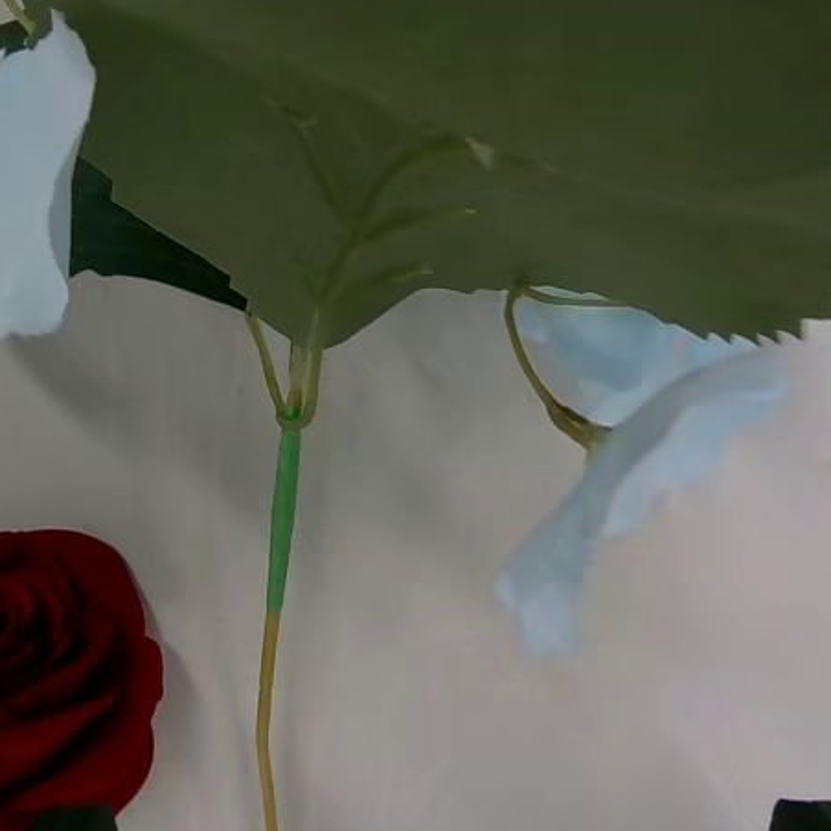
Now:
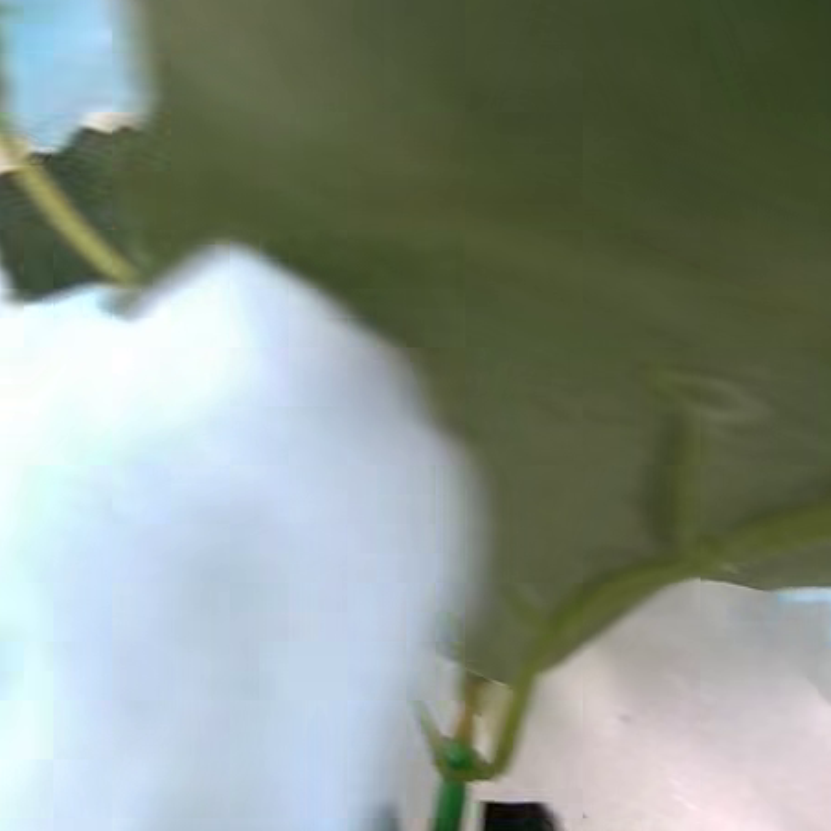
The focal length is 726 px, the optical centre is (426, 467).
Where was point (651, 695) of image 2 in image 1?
[456, 421]
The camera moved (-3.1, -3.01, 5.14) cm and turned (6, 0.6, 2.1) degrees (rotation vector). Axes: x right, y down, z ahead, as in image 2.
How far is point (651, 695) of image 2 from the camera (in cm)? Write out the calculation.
Match in image 1: (456, 421)
Lens distortion: small
Without the rotation = (456, 421) rotated by (-6, -0.6, -2.1) degrees = (448, 496)
Shift in x = 448 - 651 = -203 px
Pixels from centre = 448 - 426 = 22 px
Depth = (focal length * move right - pixels from centre * move ahead) / shift = (726 * (-3.1) - 22 * 5.14) / (-203) = (-2250.6 - 113.08) / (-203) = -2363.68 / (-203) = 11.6 cm
